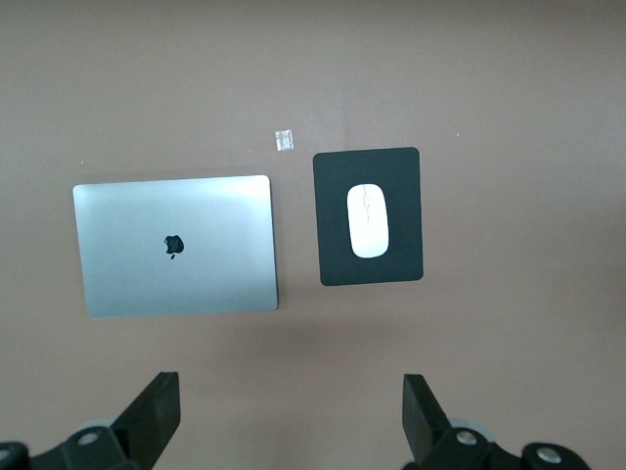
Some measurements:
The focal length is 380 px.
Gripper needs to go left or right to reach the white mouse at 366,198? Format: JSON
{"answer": "right"}
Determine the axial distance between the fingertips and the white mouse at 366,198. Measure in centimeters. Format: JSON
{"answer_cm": 42.1}
